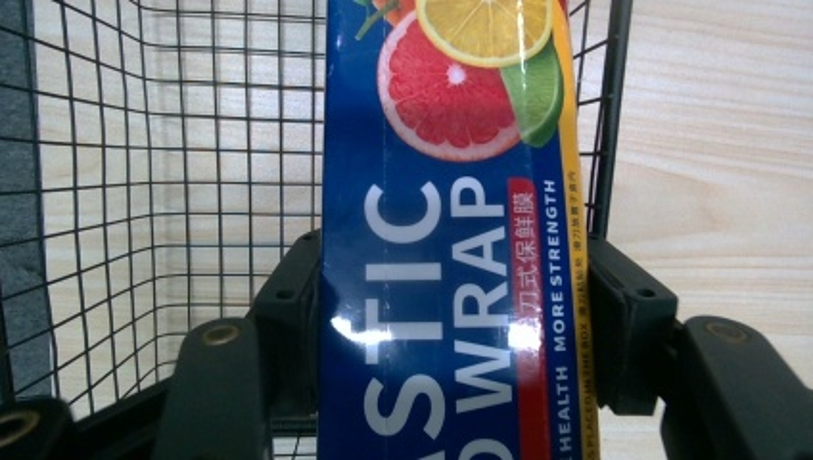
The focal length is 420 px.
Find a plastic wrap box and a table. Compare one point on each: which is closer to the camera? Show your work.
Plastic wrap box: at (451, 238), depth ≈ 7.2 cm
Table: at (720, 144), depth ≈ 18.5 cm
Depths: 7.2 < 18.5
Closer to the camera: plastic wrap box
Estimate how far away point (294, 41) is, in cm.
16.3
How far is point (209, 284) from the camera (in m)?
0.17
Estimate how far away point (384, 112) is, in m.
0.07
